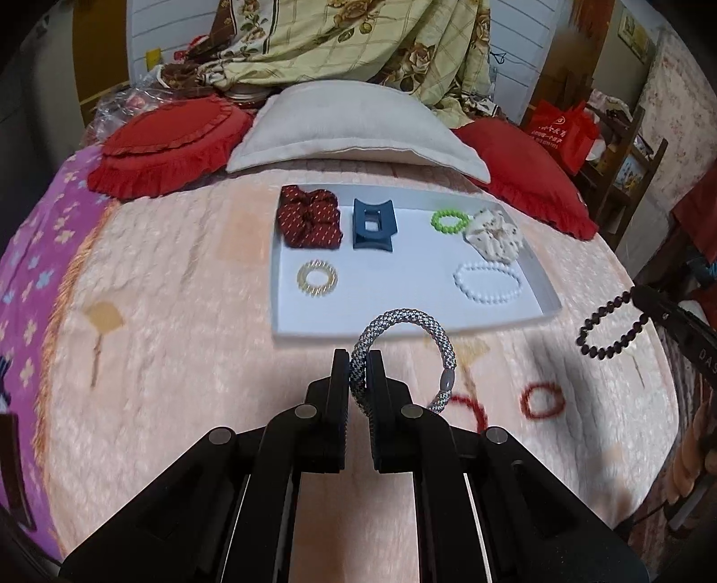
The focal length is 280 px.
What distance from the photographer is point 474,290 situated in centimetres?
30.5

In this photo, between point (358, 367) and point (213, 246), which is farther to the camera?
point (213, 246)

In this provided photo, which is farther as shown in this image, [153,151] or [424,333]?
[153,151]

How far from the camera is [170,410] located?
0.602 ft

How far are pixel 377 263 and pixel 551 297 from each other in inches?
9.22

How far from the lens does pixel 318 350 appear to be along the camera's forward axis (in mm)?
241

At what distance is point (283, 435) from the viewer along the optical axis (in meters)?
0.06

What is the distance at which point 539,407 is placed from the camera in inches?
9.08

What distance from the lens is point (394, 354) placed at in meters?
0.25

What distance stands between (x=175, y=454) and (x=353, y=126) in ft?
1.50

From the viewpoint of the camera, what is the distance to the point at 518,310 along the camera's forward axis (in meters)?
0.30

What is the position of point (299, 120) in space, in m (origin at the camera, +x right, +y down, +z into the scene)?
(-0.085, -0.267, 0.361)

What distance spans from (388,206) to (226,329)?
9.04 inches

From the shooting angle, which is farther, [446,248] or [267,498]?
[446,248]

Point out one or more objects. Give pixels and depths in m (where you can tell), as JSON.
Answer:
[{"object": "red scrunchie", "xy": [309, 222], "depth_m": 0.306}, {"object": "grey-and-white woven bracelet", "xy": [405, 316]}, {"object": "white pillow", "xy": [353, 129], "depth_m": 0.364}]

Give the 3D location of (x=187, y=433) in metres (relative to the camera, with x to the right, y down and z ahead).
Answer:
(-0.137, 0.115, 0.176)

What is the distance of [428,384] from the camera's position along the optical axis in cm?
23.6

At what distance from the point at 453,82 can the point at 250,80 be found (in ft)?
2.38
